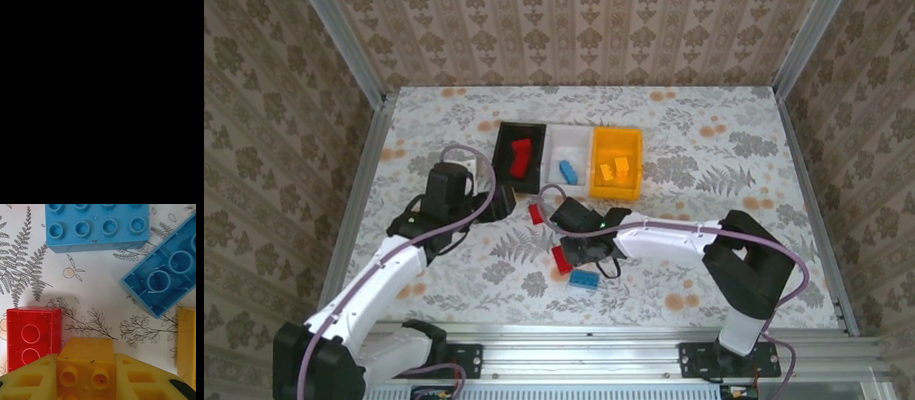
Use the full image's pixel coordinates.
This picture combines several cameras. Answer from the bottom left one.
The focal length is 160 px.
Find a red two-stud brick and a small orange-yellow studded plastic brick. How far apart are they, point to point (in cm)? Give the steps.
Red two-stud brick: at (33, 336), depth ≈ 10.4 cm
Small orange-yellow studded plastic brick: at (86, 367), depth ≈ 7.7 cm
Gap across the image ≈ 3.5 cm
Depth gap = 10.4 - 7.7 = 2.7 cm
Distance = √(gap across the image² + depth gap²) = √(3.5² + 2.7²) = 4.4 cm
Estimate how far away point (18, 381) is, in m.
0.070
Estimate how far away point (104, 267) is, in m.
0.117
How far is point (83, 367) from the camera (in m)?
0.077
